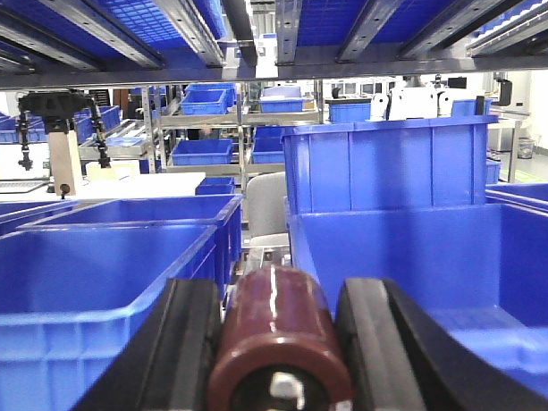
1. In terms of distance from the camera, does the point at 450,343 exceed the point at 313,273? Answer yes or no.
no
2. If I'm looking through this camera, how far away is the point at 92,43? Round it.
around 88 centimeters
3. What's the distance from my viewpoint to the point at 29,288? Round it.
around 70 centimeters
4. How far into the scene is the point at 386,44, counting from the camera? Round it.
around 99 centimeters
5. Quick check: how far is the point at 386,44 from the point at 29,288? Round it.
around 85 centimeters
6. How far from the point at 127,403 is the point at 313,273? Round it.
around 39 centimeters
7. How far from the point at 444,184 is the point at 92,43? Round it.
around 72 centimeters
